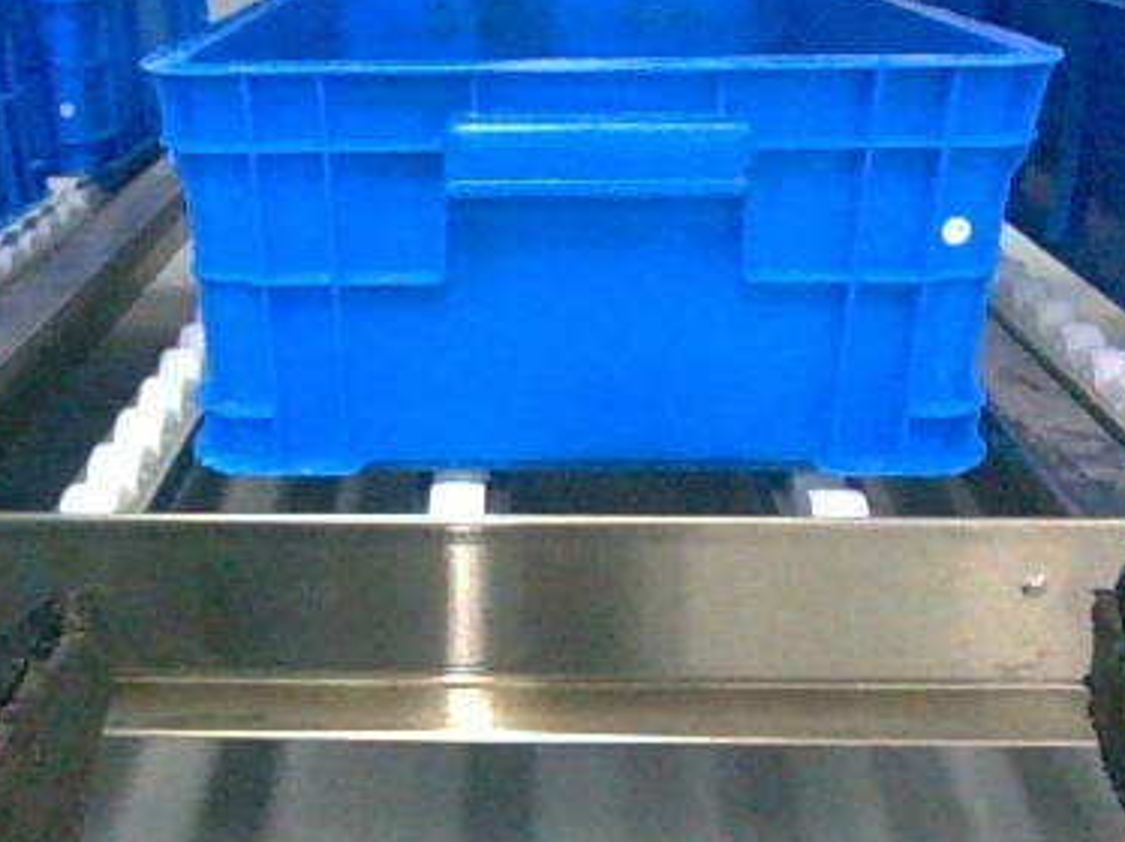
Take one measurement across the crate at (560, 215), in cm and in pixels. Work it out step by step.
Actual size: about 28.9 cm
Edges: (194, 215), (1000, 215)
Size in the image = 1000 - 194 = 806 px
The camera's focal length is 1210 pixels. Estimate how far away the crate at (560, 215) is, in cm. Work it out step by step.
Distance = focal length * actual size / size in the image = 1210 * 28.9 / 806 = 43.4 cm
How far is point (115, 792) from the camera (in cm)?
78.7
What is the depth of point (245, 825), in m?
0.763
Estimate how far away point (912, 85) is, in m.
0.406
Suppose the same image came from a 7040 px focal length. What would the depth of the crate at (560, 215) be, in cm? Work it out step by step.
Distance = focal length * actual size / size in the image = 7040 * 28.9 / 806 = 252.4 cm
